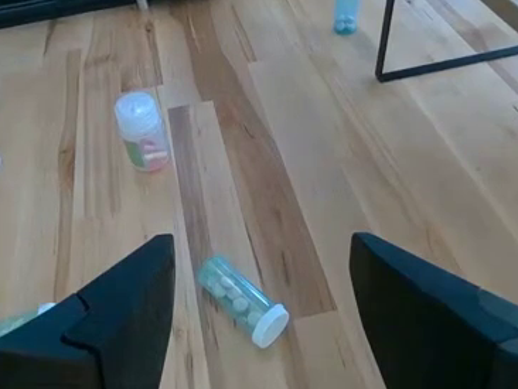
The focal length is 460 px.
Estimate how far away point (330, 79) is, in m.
0.444
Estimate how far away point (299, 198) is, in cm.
35.4
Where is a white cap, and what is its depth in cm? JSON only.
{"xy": [272, 321], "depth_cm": 27.0}
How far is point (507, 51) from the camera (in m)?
0.446
